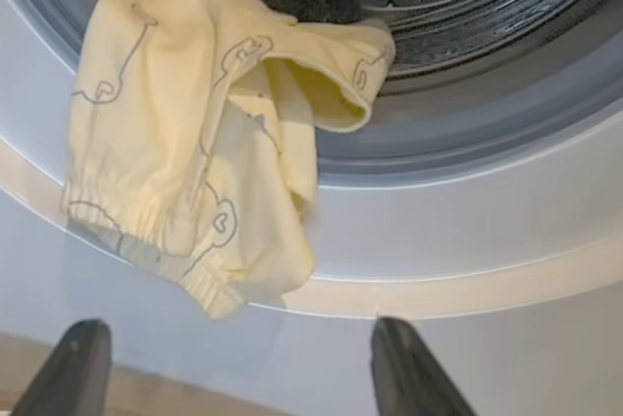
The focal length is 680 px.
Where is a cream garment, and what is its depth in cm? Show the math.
Pixel: (210, 88)
Edge pixels: (75, 97), (316, 178)
Apparent size = sqrt((316 - 75)**2 + (178 - 97)**2) = 254 px
Actual size ~ 11.8 cm
Distance from the camera = focal length * actual size / apparent size = 680 * 11.8 / 254 = 31.6 cm
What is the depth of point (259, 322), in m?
0.39
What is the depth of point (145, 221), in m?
0.31
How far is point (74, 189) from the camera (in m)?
0.32
